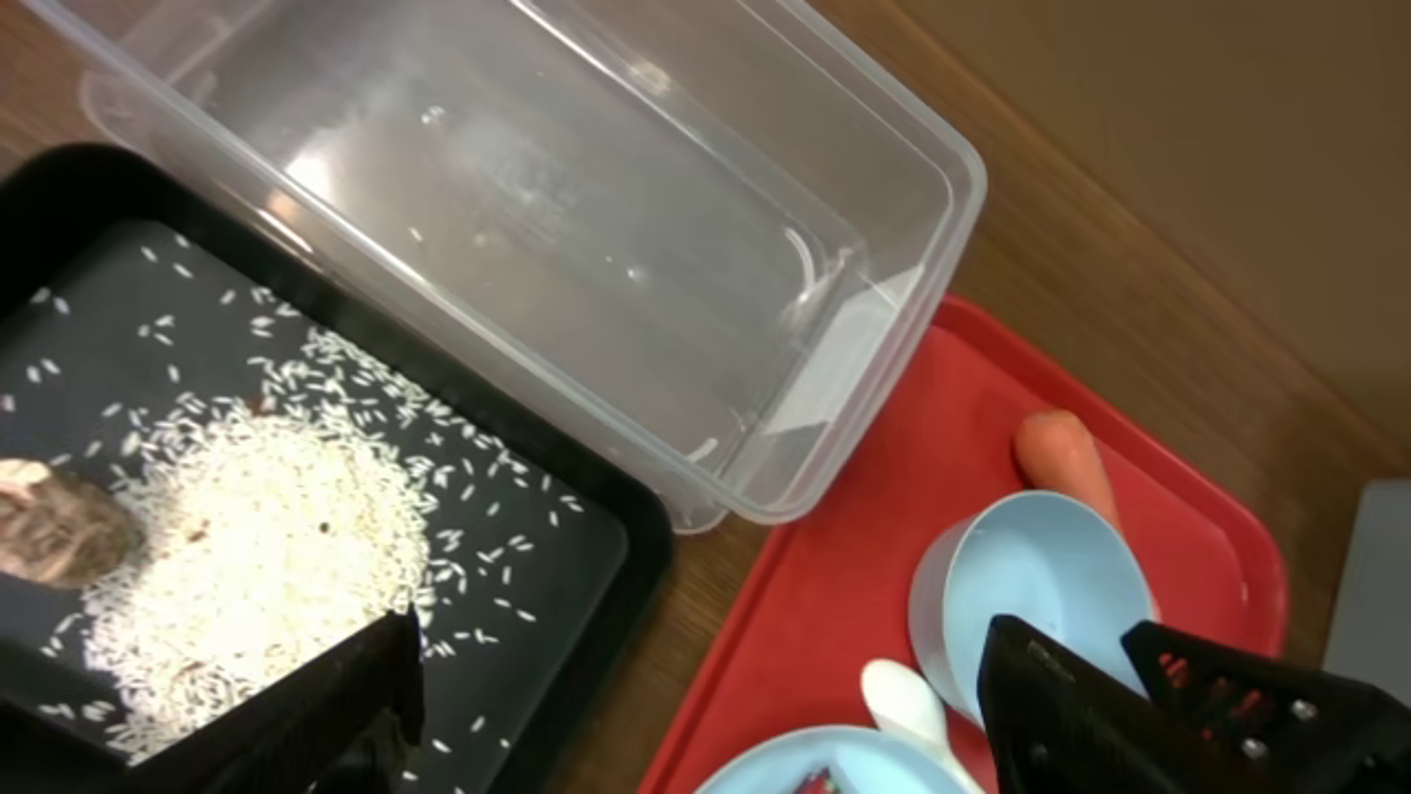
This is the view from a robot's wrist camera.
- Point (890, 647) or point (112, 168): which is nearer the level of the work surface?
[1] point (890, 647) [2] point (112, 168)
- [1] point (890, 647)
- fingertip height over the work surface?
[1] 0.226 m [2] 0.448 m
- [1] 0.226 m
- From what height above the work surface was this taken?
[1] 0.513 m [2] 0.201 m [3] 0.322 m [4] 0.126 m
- [3] 0.322 m
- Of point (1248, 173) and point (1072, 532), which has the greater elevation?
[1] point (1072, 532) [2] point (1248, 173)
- [2] point (1248, 173)
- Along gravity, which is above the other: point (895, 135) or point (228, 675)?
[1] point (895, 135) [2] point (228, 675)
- [1] point (895, 135)
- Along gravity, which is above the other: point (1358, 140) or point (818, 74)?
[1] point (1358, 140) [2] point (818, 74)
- [1] point (1358, 140)
